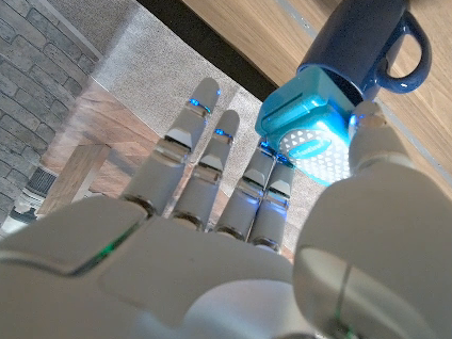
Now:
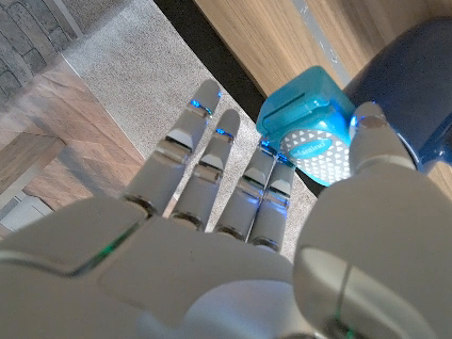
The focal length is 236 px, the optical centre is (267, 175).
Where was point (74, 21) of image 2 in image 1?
[93, 47]
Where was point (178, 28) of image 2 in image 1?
[173, 29]
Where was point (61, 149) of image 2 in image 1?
[108, 152]
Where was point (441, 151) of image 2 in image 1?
[375, 80]
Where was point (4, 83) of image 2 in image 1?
[56, 110]
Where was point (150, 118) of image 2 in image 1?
[169, 112]
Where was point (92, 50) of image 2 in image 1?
[112, 67]
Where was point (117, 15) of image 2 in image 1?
[125, 32]
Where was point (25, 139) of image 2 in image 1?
[80, 150]
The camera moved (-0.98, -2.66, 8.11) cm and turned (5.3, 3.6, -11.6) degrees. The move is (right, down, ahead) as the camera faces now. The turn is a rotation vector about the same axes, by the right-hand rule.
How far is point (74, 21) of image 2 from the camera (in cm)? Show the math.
Same point in image 1: (93, 47)
Lens distortion: small, but non-square pixels can throw off triangulation
Depth by eye: about 36.1 cm
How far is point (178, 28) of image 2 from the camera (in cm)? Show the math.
Same point in image 1: (173, 29)
Lens distortion: small, but non-square pixels can throw off triangulation
Depth by eye: about 43.1 cm
